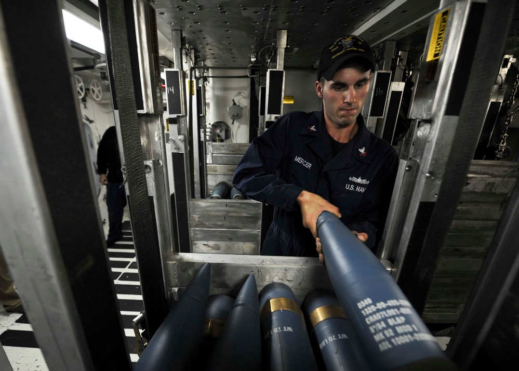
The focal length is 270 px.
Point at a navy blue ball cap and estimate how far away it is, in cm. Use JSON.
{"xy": [344, 55], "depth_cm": 106.6}
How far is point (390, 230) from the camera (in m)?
0.935
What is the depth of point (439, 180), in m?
0.801
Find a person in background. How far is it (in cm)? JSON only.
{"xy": [111, 183], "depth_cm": 320.8}
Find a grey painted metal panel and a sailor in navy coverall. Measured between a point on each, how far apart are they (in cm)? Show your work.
Grey painted metal panel: pixel (245, 266), depth ≈ 97.9 cm
Sailor in navy coverall: pixel (323, 160), depth ≈ 123.0 cm
Difference across the image ≈ 52.3 cm
Depth difference = 123.0 − 97.9 = 25.1 cm
Distance = √(difference across the image² + depth difference²) = √(52.3² + 25.1²) = 58.0 cm
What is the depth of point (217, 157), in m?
3.293
